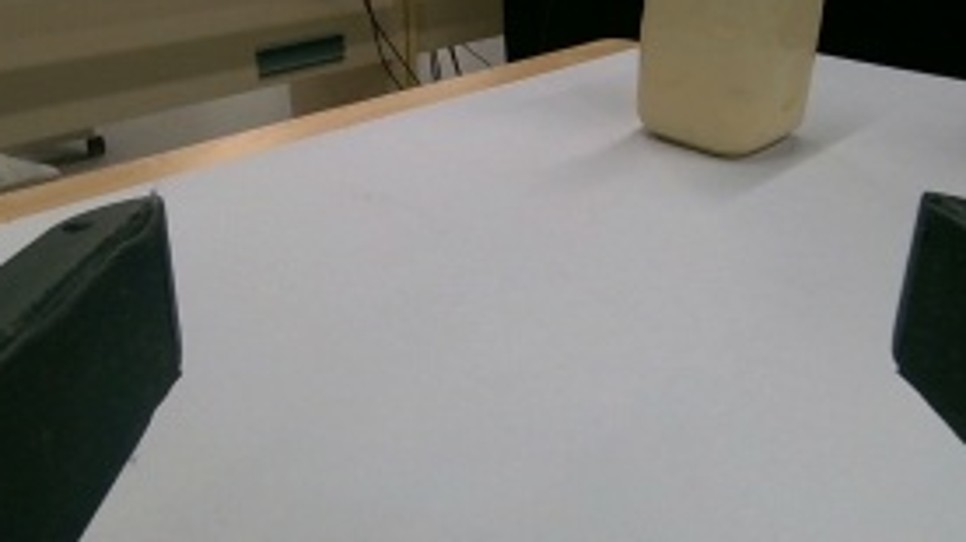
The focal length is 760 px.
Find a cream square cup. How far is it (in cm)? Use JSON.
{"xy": [729, 50], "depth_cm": 40.8}
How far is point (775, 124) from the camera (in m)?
0.436
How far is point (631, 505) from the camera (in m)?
0.209
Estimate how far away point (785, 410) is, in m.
0.243
